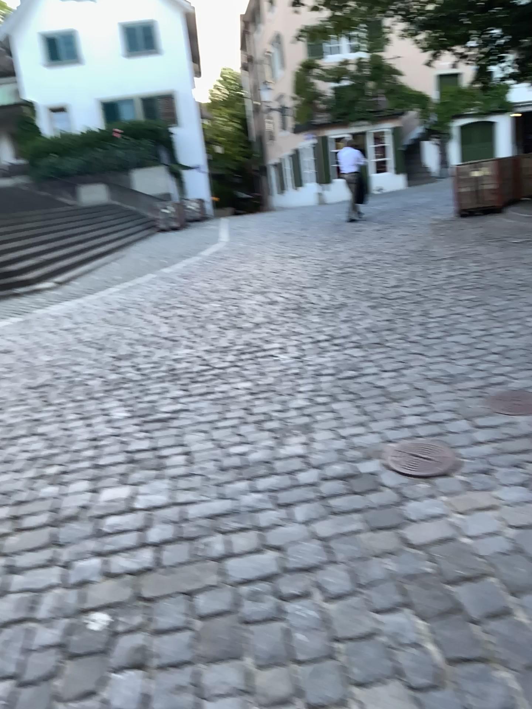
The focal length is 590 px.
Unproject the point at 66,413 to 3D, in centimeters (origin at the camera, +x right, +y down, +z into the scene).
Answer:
(-124, 41, 369)

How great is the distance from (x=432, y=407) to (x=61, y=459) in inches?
76.1

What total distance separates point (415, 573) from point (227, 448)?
126 cm

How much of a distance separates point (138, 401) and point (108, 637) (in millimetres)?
2067

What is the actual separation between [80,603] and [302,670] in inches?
30.6

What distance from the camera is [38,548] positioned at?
225cm

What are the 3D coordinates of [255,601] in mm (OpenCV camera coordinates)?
(-31, 791, 1836)

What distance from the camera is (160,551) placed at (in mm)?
2141

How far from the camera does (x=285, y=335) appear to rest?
478 cm

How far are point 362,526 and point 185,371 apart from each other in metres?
2.32

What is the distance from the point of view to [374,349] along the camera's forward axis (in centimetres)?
414

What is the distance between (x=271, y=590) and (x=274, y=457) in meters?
0.93

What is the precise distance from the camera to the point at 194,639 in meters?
1.71

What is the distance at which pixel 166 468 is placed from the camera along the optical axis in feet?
9.15

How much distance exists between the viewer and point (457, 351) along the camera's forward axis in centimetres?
385

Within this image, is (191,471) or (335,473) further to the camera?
(191,471)

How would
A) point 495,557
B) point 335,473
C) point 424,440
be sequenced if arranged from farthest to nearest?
point 424,440
point 335,473
point 495,557

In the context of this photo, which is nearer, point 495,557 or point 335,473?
point 495,557

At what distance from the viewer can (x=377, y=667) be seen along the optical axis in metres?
1.54

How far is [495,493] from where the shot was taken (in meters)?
2.26

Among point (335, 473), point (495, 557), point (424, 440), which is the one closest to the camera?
point (495, 557)

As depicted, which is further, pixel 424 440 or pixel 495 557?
pixel 424 440

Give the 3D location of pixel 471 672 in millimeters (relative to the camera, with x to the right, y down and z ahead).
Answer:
(523, 827, 1496)
